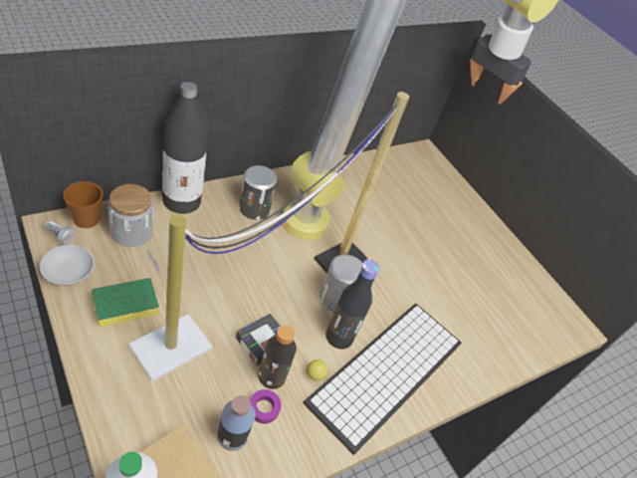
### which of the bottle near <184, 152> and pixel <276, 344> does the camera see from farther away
bottle near <184, 152>

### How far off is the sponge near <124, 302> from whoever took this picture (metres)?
1.09

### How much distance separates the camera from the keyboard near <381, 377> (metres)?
1.12

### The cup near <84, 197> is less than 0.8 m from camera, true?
No

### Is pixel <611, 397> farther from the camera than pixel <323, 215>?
Yes

